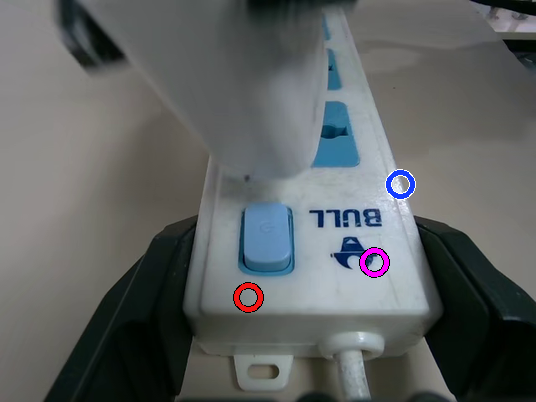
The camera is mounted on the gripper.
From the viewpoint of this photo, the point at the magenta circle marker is 0.076m away.
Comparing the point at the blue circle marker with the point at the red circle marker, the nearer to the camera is the point at the red circle marker.
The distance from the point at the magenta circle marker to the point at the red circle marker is 0.030m.
